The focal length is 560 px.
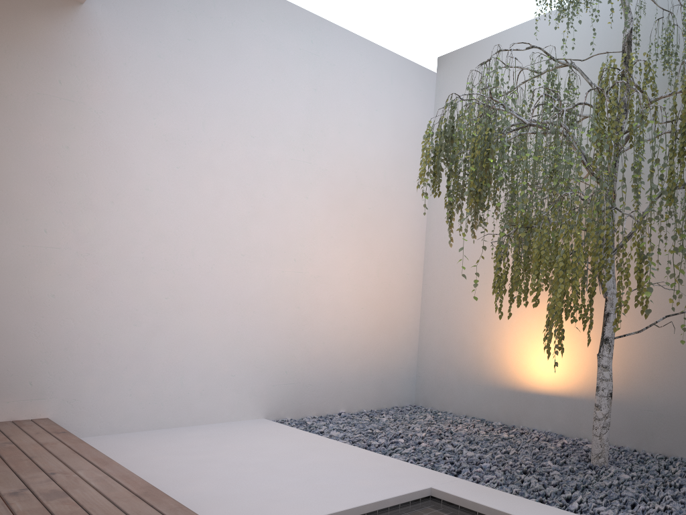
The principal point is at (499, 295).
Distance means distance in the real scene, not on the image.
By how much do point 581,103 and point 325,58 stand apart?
2784 millimetres

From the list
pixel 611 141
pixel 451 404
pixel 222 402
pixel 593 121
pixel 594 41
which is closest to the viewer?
pixel 593 121

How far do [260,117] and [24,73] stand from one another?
1364 millimetres

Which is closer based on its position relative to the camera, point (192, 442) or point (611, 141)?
point (611, 141)

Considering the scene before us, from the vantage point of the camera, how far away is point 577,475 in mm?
3149

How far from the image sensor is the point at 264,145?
423 centimetres

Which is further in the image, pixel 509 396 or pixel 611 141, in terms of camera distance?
pixel 509 396

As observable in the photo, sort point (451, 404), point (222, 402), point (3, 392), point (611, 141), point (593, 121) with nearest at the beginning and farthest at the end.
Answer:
point (593, 121) → point (611, 141) → point (3, 392) → point (222, 402) → point (451, 404)

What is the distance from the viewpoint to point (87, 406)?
343 centimetres

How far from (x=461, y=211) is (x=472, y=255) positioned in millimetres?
1664

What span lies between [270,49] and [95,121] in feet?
4.41

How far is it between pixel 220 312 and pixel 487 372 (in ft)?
6.93

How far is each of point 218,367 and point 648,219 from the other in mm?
3157

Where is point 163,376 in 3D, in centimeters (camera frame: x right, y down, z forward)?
(-223, 54, 374)

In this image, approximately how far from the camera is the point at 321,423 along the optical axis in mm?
4261

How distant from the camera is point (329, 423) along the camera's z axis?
428cm

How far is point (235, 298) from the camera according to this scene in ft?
13.4

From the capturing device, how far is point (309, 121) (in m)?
4.50

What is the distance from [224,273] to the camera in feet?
13.2

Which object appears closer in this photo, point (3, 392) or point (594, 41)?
point (3, 392)

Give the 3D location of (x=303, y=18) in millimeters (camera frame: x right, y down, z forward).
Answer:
(-1608, -2185, 4445)

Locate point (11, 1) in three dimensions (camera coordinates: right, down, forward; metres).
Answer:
(-2.75, -1.64, 3.13)

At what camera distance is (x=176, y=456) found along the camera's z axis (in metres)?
3.08
